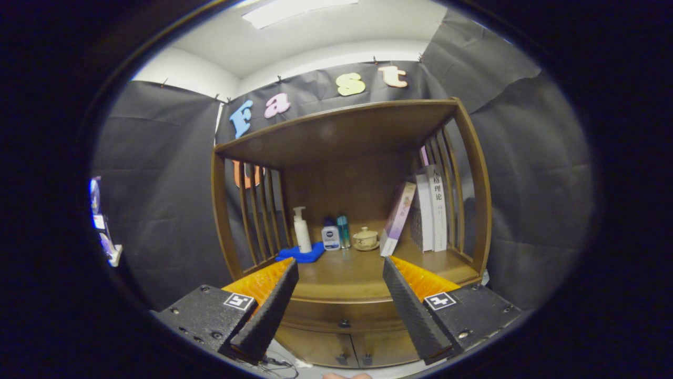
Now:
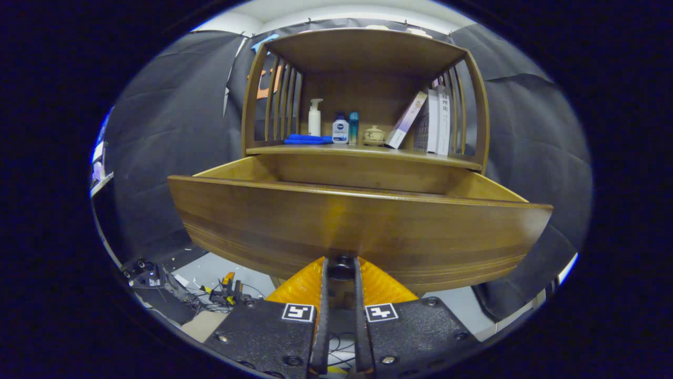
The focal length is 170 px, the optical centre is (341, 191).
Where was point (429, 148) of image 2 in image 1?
[425, 247]
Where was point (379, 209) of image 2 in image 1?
moved
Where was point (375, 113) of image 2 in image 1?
[363, 207]
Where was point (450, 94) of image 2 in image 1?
[442, 174]
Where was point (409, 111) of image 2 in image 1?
[398, 212]
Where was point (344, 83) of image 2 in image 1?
[323, 178]
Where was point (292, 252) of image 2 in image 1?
out of view
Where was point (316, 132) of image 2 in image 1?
[306, 245]
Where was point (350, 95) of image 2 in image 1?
[332, 191]
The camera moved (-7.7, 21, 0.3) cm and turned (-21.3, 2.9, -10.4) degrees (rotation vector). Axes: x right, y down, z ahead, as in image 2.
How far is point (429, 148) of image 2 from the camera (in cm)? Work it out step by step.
In image 1: (425, 247)
Lens distortion: too large to triangulate
Estimated depth ≈ 45.1 cm
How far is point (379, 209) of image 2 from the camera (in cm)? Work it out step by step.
In image 1: it moved, so can't triangulate
Estimated depth ≈ 11.7 cm
